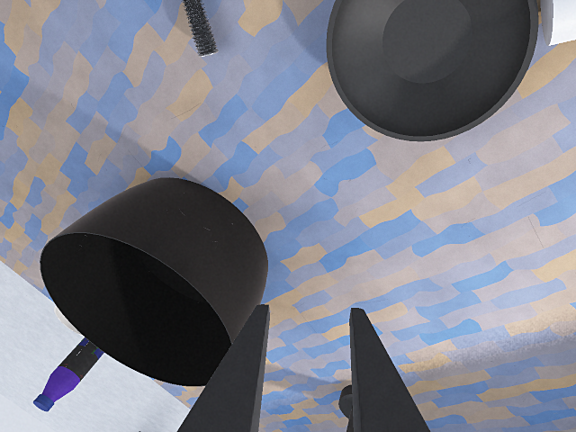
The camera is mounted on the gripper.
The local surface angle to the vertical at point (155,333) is 4°.
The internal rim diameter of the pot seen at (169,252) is 243 mm.
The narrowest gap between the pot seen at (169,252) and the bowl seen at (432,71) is 196 mm.
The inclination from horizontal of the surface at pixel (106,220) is 89°.
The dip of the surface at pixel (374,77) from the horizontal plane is 35°.
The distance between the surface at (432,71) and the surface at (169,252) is 284 mm.
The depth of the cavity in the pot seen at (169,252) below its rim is 127 mm.
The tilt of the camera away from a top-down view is 41°.
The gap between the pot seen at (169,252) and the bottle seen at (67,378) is 252 mm.
